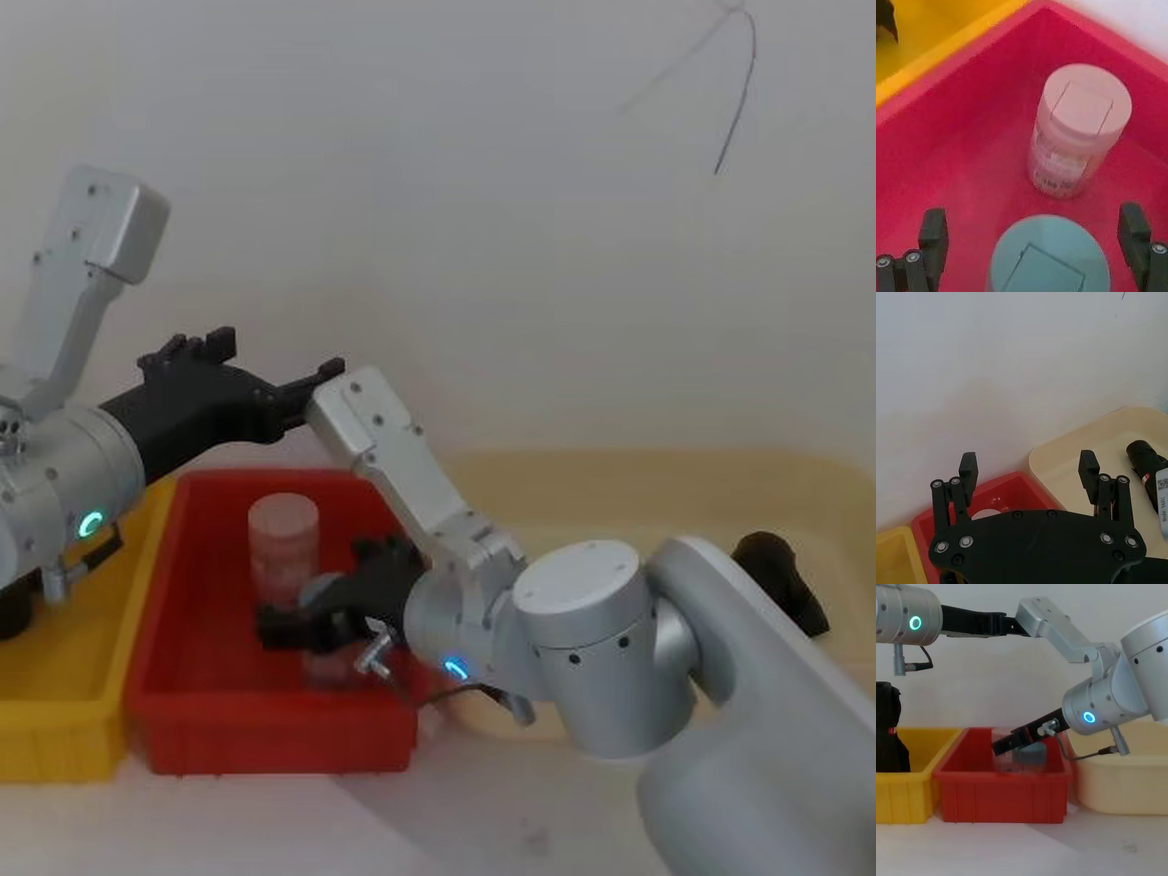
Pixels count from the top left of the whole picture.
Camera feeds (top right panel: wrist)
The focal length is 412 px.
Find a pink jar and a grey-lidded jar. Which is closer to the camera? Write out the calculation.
Pink jar: at (1077, 129), depth ≈ 21.3 cm
Grey-lidded jar: at (1048, 269), depth ≈ 16.5 cm
Depths: 16.5 < 21.3
Closer: grey-lidded jar
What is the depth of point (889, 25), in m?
0.326
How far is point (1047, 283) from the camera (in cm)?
16.2
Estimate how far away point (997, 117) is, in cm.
30.7
